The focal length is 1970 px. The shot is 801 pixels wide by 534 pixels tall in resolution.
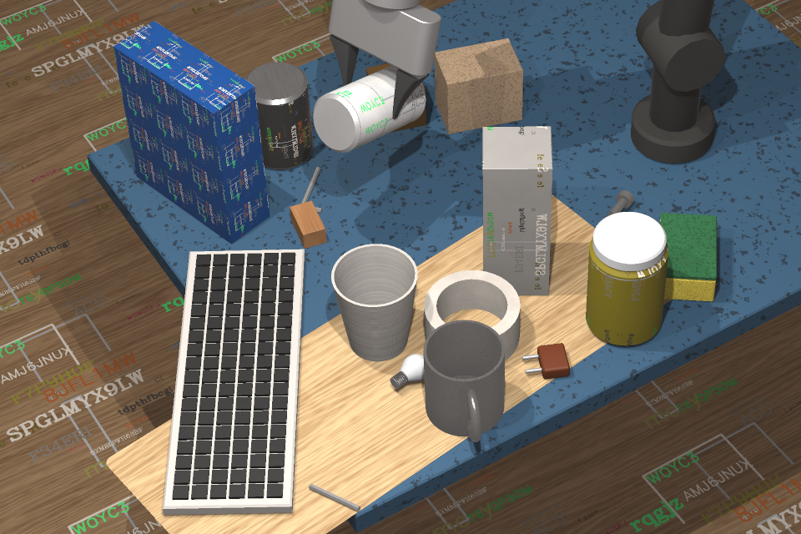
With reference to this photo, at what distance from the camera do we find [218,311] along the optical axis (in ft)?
7.059

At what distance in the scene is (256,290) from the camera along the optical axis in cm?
217.1

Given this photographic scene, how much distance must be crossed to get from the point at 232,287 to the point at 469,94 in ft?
1.242

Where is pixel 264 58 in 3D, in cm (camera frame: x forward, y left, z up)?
(343.9, 23.7, 36.3)

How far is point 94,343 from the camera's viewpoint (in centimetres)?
299.6

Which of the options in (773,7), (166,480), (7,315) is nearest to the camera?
(166,480)

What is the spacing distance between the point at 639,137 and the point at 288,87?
1.362ft

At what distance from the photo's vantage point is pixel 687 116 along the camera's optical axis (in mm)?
2285

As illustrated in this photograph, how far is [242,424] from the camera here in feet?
6.708

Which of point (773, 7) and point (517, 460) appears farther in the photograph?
point (773, 7)

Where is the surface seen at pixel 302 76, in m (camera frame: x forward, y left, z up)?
(2.274, 0.113, 0.220)

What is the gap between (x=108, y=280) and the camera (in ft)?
10.123

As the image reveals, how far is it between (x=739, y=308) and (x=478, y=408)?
35.6 cm

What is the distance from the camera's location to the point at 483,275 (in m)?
2.133

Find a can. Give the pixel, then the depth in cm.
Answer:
(283,114), 226.0 cm

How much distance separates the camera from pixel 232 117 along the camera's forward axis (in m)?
2.127

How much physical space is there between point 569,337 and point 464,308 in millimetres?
121

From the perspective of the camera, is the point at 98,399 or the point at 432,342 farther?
the point at 98,399
